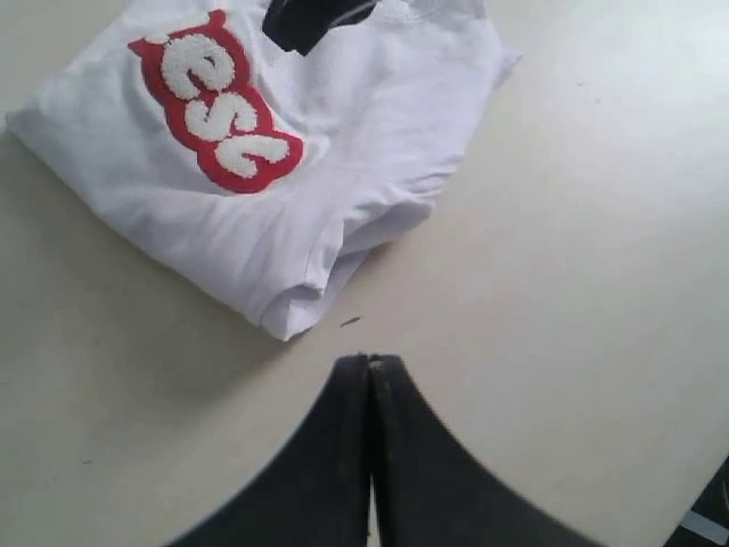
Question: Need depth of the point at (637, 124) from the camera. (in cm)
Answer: 44.8

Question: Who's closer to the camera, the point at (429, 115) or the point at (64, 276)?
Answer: point at (64, 276)

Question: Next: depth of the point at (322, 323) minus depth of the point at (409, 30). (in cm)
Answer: -8.1

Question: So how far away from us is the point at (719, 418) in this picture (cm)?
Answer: 36.2

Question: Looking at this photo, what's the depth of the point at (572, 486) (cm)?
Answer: 33.3

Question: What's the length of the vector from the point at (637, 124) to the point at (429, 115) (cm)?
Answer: 18.0

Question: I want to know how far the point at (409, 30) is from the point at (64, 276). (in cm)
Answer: 29.7

